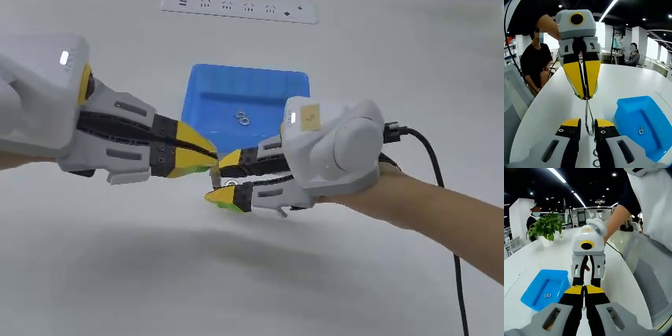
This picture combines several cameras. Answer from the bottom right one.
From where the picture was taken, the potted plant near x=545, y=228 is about 53.8 centimeters away.
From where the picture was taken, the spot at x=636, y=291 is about 18.7 centimeters away.
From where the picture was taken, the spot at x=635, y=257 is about 32.2 centimeters away.
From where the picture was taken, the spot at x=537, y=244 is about 80.4 centimeters away.
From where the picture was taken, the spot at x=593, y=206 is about 495.9 centimeters away.
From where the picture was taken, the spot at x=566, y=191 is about 279.0 centimeters away.
